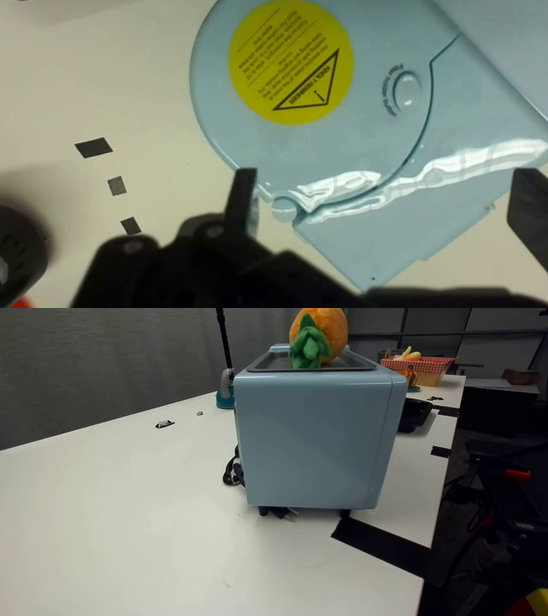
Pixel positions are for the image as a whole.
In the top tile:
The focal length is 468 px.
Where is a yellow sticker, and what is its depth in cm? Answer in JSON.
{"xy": [290, 61], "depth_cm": 23.8}
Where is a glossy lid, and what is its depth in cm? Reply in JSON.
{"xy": [377, 34], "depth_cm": 22.7}
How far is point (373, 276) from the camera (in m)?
0.266
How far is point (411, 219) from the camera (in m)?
0.252
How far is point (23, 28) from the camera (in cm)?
48.0
